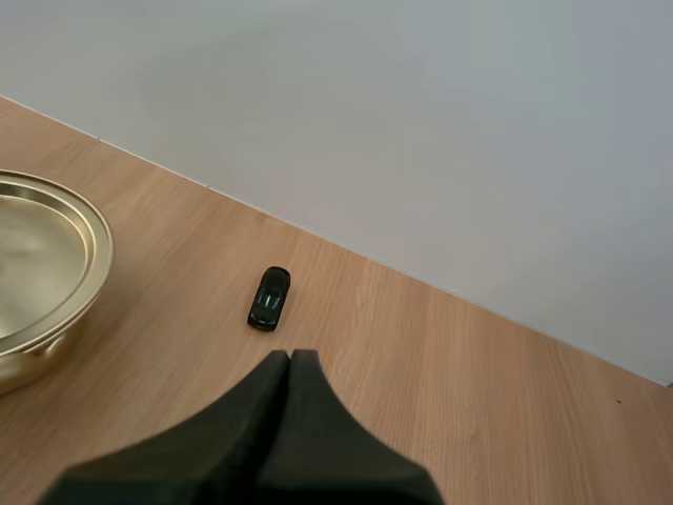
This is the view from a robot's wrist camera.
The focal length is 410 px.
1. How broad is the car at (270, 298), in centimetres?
Maybe 2.7 centimetres.
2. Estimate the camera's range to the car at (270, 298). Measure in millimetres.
Close to 375 millimetres.
